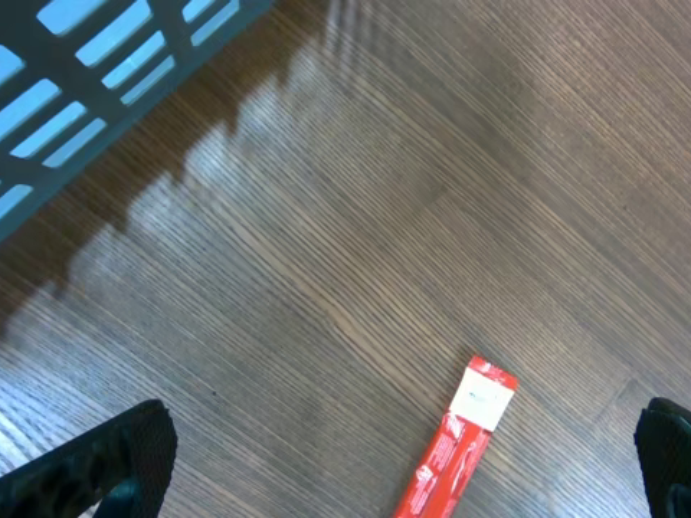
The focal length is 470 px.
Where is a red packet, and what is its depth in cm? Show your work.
Location: (485, 390)
Edge pixels: (435, 436), (479, 458)
Apparent size = sqrt((479 - 435)^2 + (458 - 436)^2) = 49 px
Physical size: about 2.8 cm
Depth = focal length * physical size / apparent size = 470 * 2.8 / 49 = 26.9 cm
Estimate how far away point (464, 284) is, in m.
0.263
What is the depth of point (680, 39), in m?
0.301
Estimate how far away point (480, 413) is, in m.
0.253
